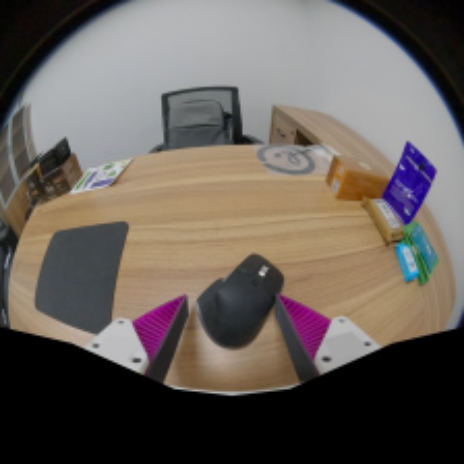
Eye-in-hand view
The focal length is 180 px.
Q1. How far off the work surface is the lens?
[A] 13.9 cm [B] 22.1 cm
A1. B

